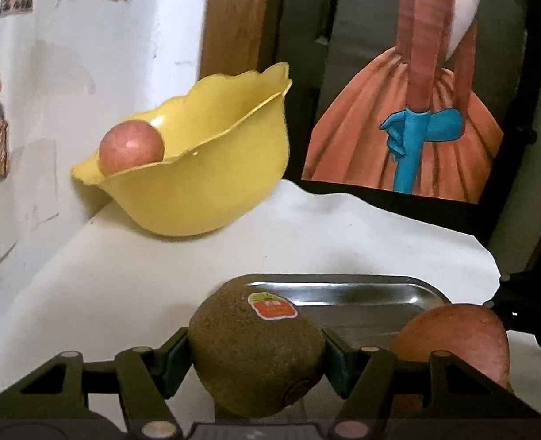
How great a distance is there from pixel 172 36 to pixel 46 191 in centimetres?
28.3

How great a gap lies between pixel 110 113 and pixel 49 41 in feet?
0.455

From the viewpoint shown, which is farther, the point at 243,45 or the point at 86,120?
the point at 243,45

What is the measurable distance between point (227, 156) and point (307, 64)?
48.8cm

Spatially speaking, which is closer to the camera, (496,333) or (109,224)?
(496,333)

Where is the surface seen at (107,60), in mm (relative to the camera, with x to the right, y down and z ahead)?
(-172, -178, 294)

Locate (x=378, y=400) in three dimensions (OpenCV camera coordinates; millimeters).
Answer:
(27, 44, 69)

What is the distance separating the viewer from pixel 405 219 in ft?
1.446

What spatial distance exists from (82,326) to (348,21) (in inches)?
27.01

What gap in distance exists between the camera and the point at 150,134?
288 mm

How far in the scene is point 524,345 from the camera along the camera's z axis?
232 mm

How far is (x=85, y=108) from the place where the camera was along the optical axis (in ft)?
0.907

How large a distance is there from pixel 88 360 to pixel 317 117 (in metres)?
0.631

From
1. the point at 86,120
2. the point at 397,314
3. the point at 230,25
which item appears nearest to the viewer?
the point at 397,314

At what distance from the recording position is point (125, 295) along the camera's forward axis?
22.6 cm

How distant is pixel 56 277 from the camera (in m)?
0.223

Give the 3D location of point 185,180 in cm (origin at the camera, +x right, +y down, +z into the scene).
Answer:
(-6.0, -2.8, 22.6)

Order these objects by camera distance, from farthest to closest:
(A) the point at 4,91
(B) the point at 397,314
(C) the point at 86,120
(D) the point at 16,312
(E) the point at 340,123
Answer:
(E) the point at 340,123 > (C) the point at 86,120 > (B) the point at 397,314 > (D) the point at 16,312 > (A) the point at 4,91

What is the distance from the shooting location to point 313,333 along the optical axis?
124mm

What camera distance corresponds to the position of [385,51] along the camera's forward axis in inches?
24.44

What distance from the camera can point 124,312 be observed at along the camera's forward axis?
21.0 cm

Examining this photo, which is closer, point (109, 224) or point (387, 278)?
point (387, 278)

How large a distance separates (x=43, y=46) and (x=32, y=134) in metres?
0.075
